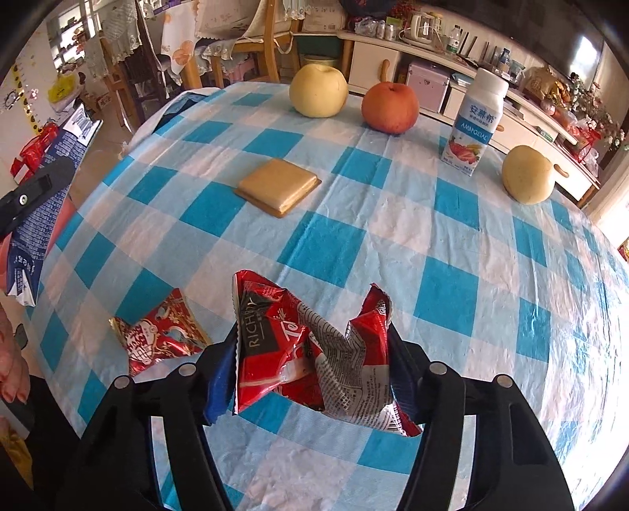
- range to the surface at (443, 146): 0.28 m
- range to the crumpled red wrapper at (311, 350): 0.10 m
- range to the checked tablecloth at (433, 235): 0.20 m
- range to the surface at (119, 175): 0.24 m
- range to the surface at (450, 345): 0.15 m
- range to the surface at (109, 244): 0.19 m
